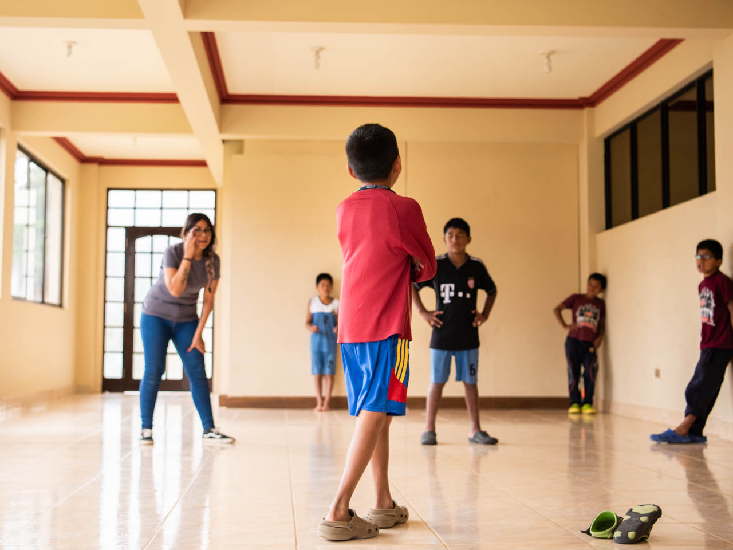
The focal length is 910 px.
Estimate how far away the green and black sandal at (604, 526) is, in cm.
271.3
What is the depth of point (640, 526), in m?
2.633
